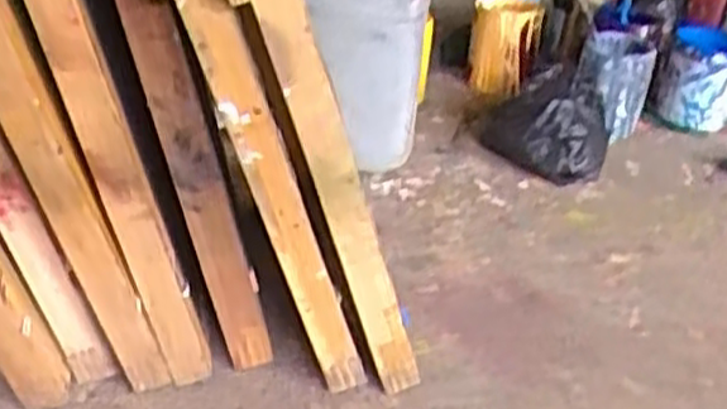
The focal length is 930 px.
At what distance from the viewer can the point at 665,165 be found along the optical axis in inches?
51.18

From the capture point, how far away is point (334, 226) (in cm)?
76.3

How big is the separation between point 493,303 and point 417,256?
4.26 inches

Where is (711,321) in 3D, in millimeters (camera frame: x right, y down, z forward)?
(362, 122, 1005)

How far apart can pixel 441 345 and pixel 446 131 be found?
47.4 centimetres

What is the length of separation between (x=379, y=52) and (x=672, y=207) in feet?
1.39

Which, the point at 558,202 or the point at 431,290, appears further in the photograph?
the point at 558,202

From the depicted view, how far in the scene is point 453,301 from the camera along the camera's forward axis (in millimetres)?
1019

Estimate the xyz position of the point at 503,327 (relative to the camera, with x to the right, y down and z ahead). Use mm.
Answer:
(144, 127, 975)

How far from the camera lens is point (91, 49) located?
0.70 meters

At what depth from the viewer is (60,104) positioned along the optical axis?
703mm

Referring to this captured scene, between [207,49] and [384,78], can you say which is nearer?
[207,49]

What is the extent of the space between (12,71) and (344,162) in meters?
0.26

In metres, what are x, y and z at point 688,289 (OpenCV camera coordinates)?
(0.354, 0.094, 1.049)

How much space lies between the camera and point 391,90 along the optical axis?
1126mm

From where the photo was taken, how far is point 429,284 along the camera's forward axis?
1.03 m

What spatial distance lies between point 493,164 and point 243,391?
548mm

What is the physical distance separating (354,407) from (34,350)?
293mm

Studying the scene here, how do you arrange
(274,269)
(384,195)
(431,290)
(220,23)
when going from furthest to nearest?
(384,195)
(431,290)
(274,269)
(220,23)

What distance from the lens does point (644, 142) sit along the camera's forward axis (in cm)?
135.5

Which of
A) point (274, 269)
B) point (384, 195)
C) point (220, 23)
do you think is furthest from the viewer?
point (384, 195)

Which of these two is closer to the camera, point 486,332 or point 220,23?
point 220,23

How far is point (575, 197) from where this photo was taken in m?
1.21
